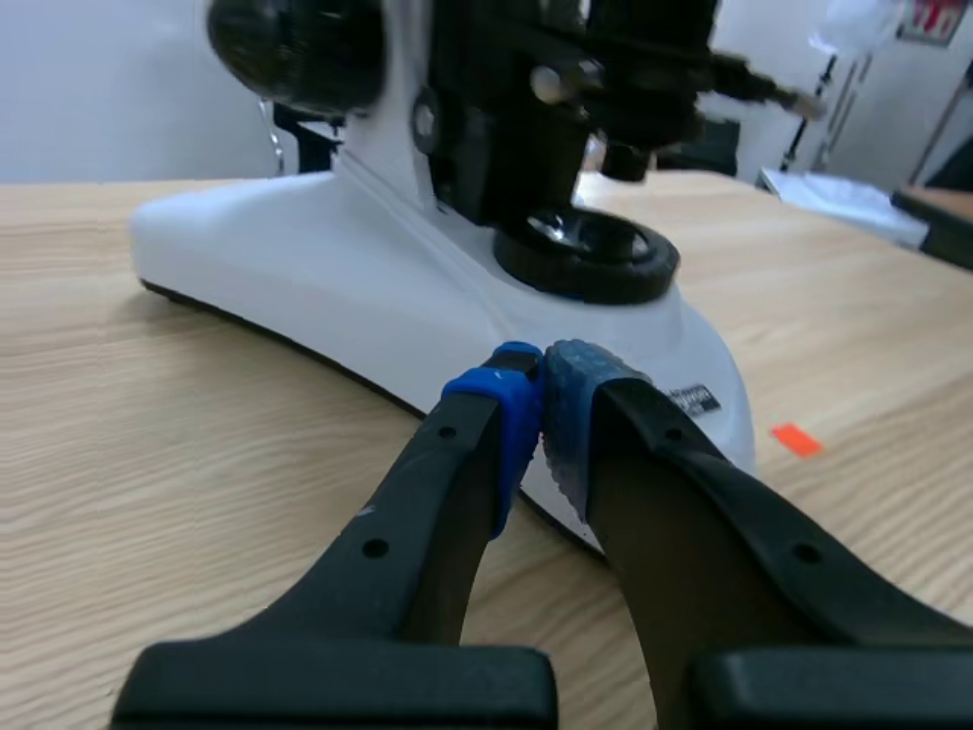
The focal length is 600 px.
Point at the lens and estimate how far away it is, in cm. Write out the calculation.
Pixel: (592, 253)
Endpoints: (495, 233), (672, 277)
Apparent size = sqrt((672 - 495)^2 + (277 - 233)^2) = 182 px
Real size: about 6.0 cm
Depth = focal length * real size / apparent size = 600 * 6.0 / 182 = 19.8 cm
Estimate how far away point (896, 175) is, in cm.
230.6
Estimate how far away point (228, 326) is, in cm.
28.2
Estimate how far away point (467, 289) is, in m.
0.202
